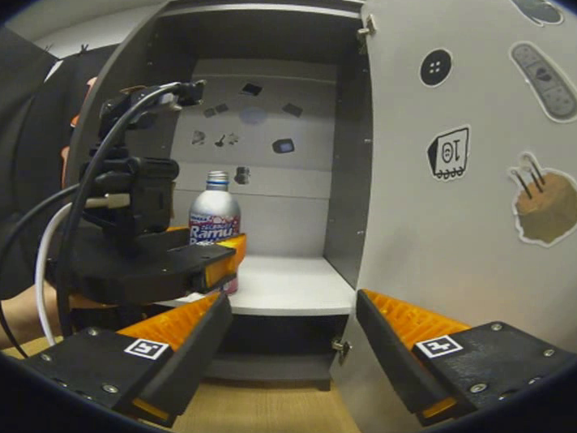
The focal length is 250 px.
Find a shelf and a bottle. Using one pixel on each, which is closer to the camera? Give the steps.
Shelf: at (290, 287), depth ≈ 37.5 cm
Bottle: at (214, 210), depth ≈ 30.2 cm
Depths: 30.2 < 37.5
Closer to the camera: bottle
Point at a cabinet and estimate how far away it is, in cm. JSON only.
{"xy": [152, 55], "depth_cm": 30.0}
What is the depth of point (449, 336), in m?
0.066
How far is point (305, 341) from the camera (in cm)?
47.6
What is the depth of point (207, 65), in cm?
54.1
